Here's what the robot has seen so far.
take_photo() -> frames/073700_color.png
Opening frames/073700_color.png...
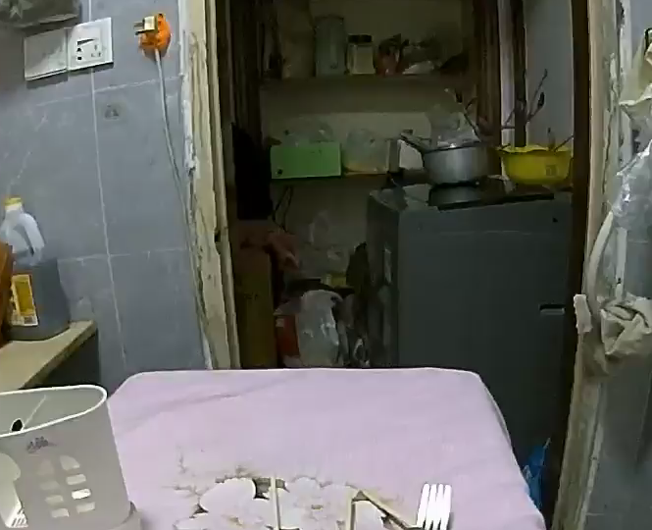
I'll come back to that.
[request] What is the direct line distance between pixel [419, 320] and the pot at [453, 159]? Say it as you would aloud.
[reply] fifty-one centimetres
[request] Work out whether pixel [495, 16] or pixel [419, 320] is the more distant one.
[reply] pixel [495, 16]
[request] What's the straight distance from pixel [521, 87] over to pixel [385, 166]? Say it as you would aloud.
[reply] fifty-eight centimetres
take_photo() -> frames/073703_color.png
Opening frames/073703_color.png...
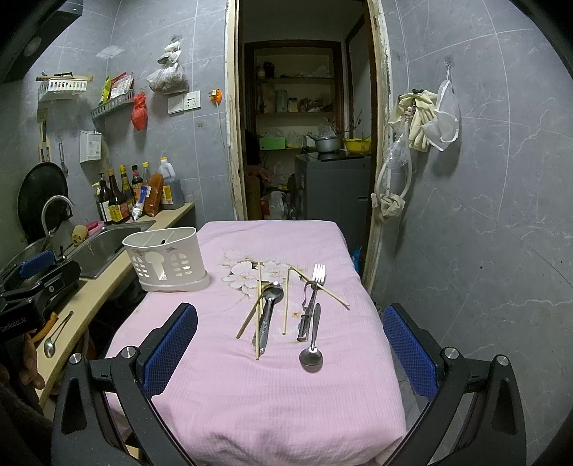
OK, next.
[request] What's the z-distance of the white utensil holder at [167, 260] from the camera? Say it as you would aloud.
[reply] forty centimetres
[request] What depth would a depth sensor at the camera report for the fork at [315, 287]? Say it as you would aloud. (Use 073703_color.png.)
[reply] forty-four centimetres
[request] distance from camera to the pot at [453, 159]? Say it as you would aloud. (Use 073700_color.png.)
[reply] one hundred sixty-seven centimetres
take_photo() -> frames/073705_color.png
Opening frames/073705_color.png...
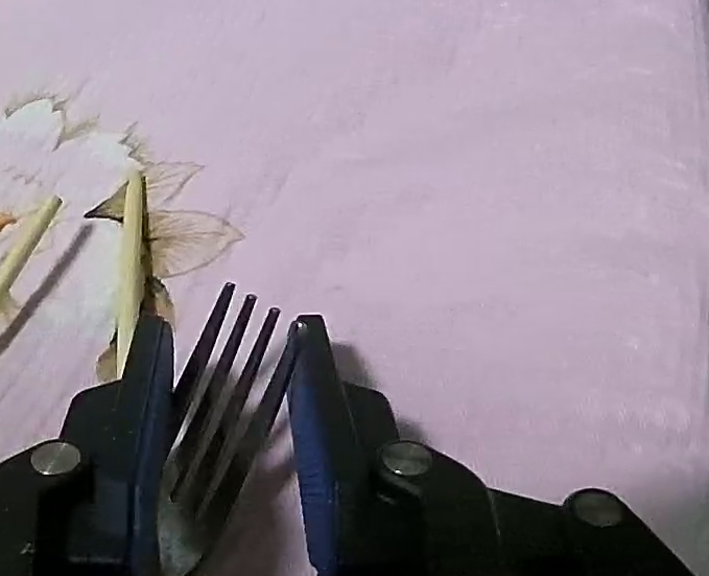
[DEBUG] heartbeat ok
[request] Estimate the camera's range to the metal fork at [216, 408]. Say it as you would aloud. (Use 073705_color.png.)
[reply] thirteen centimetres
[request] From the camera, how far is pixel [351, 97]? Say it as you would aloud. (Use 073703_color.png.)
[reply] one hundred sixty-eight centimetres
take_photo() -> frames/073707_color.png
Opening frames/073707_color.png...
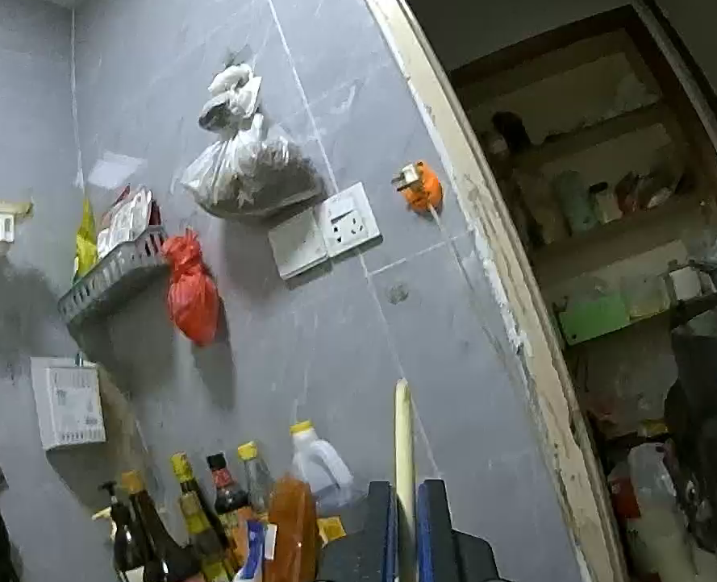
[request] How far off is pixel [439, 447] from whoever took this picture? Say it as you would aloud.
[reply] sixty-five centimetres
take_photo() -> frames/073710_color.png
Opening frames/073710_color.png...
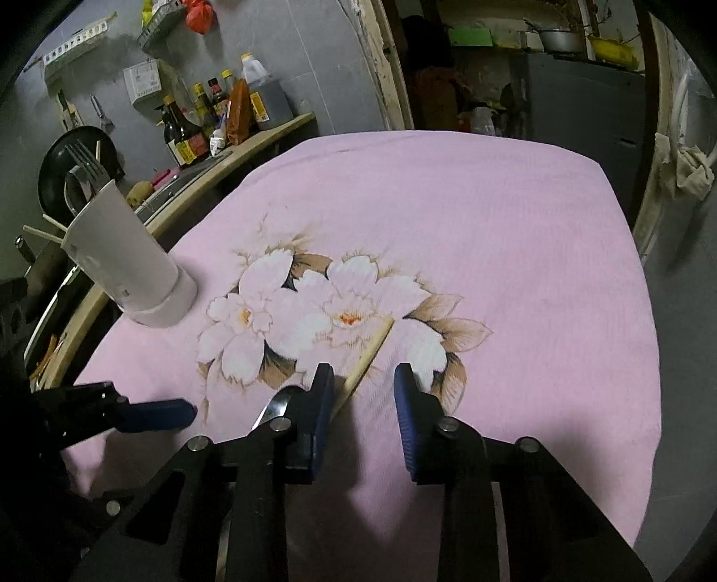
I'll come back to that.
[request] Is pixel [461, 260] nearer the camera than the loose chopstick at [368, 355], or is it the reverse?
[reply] the loose chopstick at [368, 355]
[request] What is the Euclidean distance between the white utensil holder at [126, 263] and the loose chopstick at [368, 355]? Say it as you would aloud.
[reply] nineteen centimetres
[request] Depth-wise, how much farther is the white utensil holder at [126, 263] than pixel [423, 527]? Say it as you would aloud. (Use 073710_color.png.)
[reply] eight centimetres
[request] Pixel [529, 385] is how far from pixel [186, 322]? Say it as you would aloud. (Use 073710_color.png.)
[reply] twenty-four centimetres
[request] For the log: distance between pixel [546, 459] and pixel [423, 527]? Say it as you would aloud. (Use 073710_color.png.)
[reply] five centimetres
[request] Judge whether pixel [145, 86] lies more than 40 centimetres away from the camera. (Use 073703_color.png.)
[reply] yes
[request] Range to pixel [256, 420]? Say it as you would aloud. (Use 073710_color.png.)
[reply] twelve centimetres
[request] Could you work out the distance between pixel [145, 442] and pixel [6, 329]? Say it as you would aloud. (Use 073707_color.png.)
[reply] thirty-six centimetres
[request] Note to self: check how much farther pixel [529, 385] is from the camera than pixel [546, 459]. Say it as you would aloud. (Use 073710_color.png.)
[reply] five centimetres
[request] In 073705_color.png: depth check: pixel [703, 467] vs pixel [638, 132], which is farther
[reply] pixel [638, 132]
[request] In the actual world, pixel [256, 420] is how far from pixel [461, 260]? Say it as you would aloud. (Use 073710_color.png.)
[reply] fifteen centimetres
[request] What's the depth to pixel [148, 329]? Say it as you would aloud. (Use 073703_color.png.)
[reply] thirty-three centimetres
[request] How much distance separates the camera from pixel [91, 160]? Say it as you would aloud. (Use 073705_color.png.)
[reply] seventeen centimetres
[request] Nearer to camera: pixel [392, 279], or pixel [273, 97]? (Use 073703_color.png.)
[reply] pixel [392, 279]
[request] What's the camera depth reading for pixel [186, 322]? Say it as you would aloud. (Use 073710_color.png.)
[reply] nineteen centimetres
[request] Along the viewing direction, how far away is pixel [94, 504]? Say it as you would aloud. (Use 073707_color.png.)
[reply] seventy-four centimetres
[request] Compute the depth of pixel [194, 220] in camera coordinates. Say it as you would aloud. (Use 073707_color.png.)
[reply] eighty-five centimetres
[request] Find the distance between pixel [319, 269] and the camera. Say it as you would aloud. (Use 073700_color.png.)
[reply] two hundred twenty-nine centimetres
